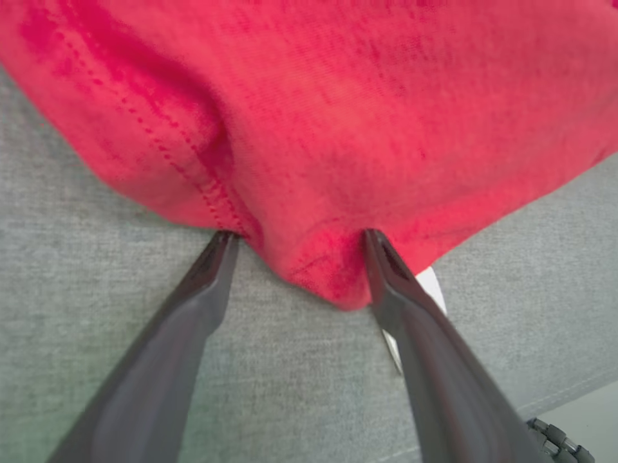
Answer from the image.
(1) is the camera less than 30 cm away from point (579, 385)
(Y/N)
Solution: Y
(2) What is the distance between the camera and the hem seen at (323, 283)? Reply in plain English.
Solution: Depth: 10.2 cm.
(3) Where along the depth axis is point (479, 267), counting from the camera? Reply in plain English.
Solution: Its depth is about 13.9 cm.
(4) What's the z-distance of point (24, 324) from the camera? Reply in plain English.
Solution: Maybe 6.8 cm.
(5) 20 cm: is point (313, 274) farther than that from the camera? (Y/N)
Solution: N
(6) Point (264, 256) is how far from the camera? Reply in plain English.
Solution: The camera is 9.6 cm from point (264, 256).
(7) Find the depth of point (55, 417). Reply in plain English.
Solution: I'd say 7.0 cm.
